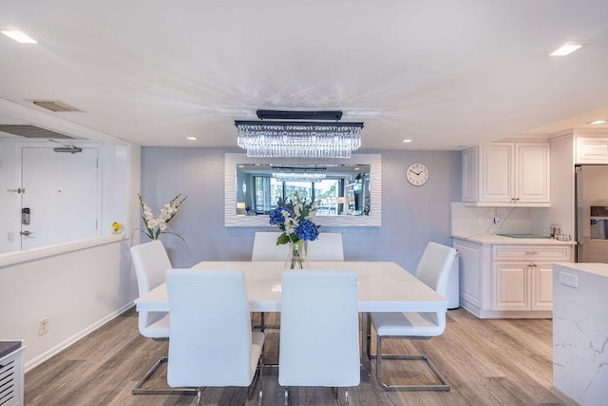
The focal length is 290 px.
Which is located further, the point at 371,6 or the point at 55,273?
the point at 55,273

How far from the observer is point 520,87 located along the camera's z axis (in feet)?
6.05

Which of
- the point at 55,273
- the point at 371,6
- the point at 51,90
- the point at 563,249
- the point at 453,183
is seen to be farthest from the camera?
the point at 453,183

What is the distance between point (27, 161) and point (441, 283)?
4.95 m

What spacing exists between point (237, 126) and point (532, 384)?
3.20 metres

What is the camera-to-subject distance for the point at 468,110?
2.33 metres

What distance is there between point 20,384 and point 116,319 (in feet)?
6.91

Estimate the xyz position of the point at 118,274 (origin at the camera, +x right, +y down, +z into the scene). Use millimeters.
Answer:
(-2245, 861, 3469)

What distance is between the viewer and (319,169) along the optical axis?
12.9 feet

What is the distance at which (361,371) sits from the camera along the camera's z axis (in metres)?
2.35

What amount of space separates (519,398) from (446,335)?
98cm

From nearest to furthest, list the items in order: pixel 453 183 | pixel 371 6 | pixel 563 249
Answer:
pixel 371 6
pixel 563 249
pixel 453 183

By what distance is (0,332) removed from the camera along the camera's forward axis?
2154 millimetres

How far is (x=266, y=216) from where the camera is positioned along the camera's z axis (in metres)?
3.94

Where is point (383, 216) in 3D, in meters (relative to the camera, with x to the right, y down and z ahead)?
(1.11, 0.19, 4.02)

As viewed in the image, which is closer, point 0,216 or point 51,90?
point 51,90

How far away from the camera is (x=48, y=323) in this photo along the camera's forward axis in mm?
2535

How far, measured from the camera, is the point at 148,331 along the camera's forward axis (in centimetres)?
204

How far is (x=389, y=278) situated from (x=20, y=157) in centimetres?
465

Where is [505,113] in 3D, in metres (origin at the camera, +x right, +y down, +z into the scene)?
(1.68, -0.74, 2.39)

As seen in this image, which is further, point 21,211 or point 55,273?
point 21,211

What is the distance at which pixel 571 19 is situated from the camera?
3.87 ft

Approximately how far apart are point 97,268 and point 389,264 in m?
3.11
